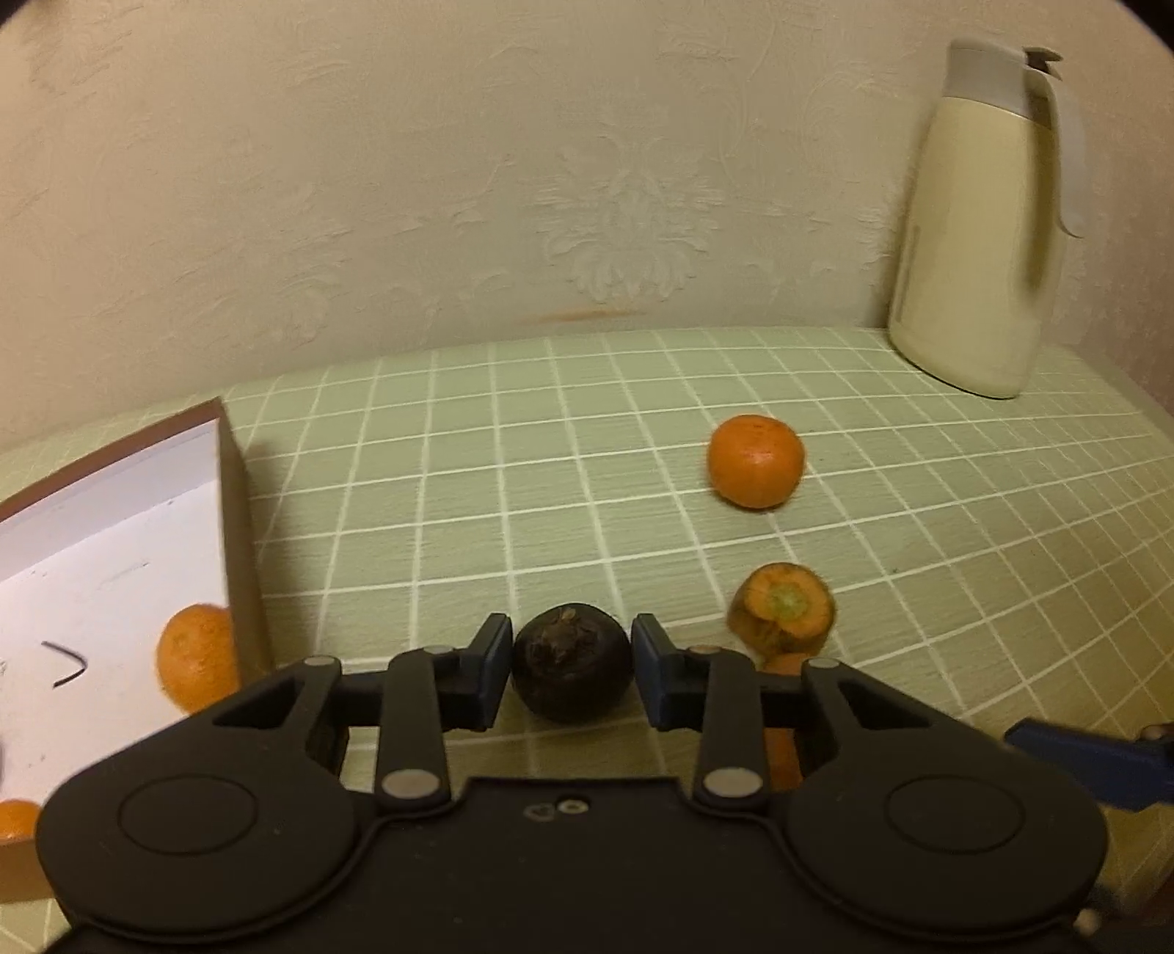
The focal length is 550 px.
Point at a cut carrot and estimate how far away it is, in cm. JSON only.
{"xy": [784, 607], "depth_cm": 16.5}
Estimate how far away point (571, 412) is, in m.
0.30
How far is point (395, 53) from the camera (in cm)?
24.5
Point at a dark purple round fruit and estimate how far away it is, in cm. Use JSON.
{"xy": [571, 672], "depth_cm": 13.6}
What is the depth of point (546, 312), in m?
0.38
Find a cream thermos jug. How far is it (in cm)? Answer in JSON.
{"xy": [983, 220], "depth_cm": 25.2}
